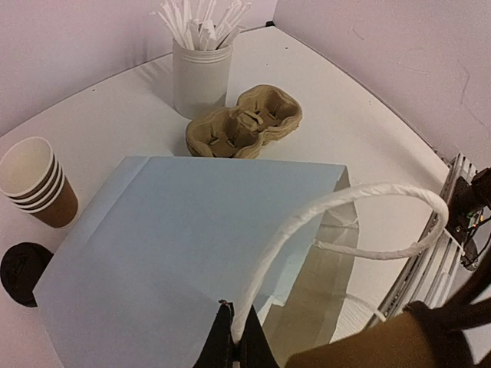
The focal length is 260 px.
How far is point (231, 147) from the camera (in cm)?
43.2
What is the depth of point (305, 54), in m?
0.692
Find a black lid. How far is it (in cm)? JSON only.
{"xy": [24, 262], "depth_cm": 25.8}
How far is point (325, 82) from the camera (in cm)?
62.7
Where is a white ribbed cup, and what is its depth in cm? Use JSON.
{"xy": [202, 72], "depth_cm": 39.4}
